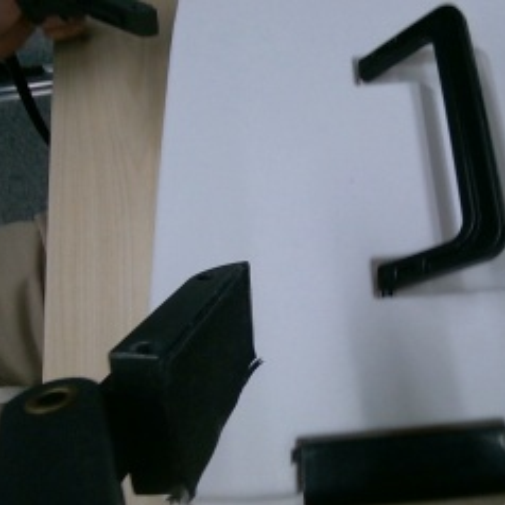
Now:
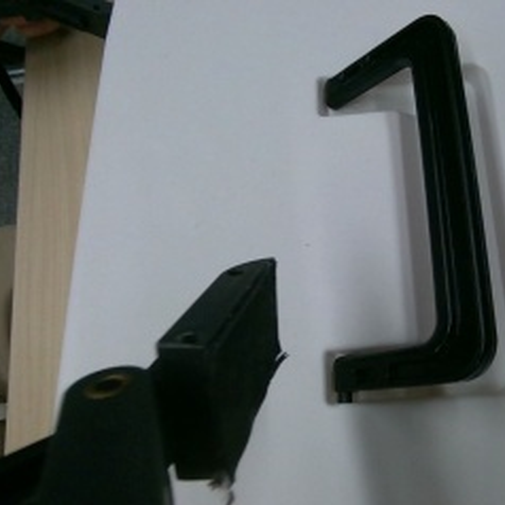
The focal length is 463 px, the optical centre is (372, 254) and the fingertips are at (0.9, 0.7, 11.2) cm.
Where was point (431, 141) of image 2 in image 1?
[453, 101]
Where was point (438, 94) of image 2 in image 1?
[456, 64]
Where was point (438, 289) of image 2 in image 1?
[462, 199]
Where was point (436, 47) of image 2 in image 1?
[452, 29]
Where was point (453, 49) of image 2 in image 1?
[465, 32]
